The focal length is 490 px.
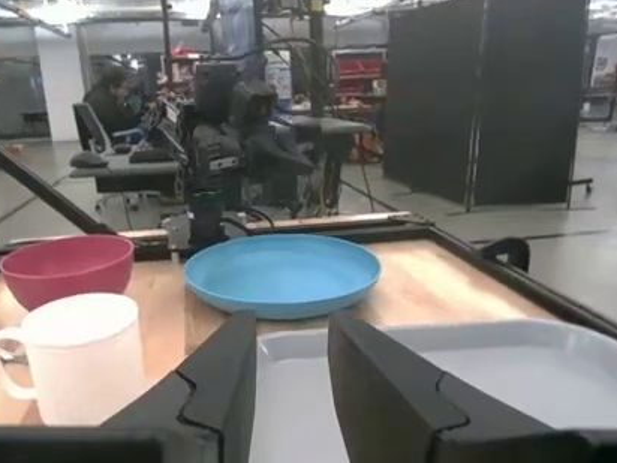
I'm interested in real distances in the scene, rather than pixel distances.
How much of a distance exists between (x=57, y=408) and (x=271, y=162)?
1.173 ft

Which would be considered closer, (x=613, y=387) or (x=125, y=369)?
(x=125, y=369)

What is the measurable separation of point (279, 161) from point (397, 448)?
0.523 meters

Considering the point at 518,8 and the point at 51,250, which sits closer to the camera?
the point at 51,250

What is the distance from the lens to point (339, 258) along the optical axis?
0.688 metres

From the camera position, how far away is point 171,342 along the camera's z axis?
1.612ft

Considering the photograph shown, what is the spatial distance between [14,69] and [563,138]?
180.92 inches

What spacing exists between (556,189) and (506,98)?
0.858m

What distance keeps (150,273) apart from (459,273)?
433mm

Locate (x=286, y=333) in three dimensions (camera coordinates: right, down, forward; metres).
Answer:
(-0.022, 0.099, 0.471)

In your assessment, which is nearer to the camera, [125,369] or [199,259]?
[125,369]

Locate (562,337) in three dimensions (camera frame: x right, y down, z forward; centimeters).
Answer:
(24.2, 10.3, 49.9)

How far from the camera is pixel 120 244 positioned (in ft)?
1.960

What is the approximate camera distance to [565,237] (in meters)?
3.750

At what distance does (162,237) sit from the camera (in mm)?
795

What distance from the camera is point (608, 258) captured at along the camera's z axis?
11.145ft

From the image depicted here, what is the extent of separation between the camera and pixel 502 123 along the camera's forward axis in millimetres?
4063

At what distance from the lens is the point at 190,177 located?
70.5cm

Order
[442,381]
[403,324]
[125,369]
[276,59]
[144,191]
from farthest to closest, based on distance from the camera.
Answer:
[276,59] → [144,191] → [403,324] → [125,369] → [442,381]

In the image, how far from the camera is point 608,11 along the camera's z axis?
15.847 feet

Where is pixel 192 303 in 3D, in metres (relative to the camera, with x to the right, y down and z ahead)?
(-0.143, 0.088, 0.582)

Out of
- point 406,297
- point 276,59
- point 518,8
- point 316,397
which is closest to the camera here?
point 316,397

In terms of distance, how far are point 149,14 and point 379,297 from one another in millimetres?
4284
